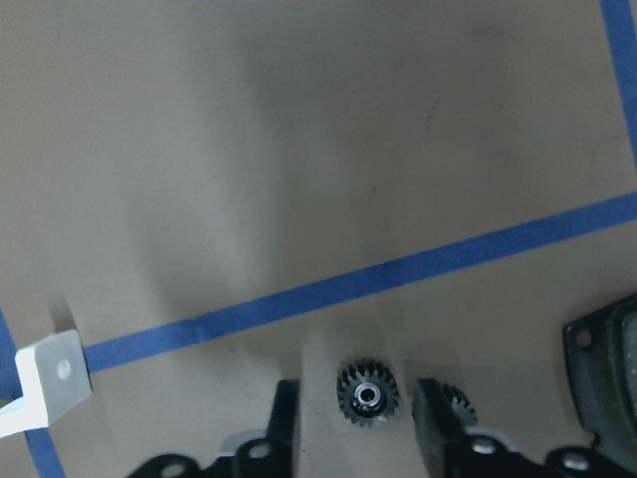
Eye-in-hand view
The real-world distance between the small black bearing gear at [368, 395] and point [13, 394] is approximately 13.1cm.
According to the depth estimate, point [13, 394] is 17.0cm from the camera.
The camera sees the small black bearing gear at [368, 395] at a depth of 16.9cm.
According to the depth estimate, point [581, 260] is 16.8cm from the camera.
